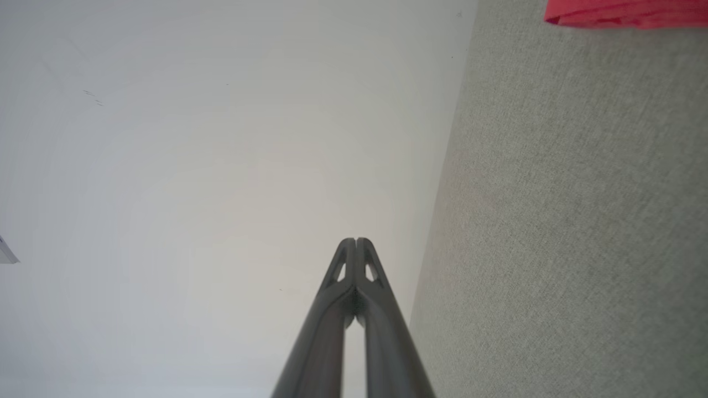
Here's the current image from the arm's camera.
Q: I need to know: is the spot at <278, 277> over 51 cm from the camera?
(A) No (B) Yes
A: B
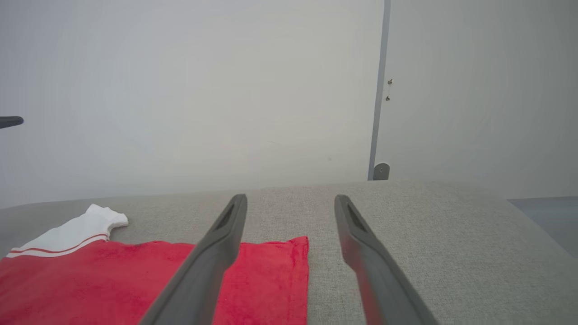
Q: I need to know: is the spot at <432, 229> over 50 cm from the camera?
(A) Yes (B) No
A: B
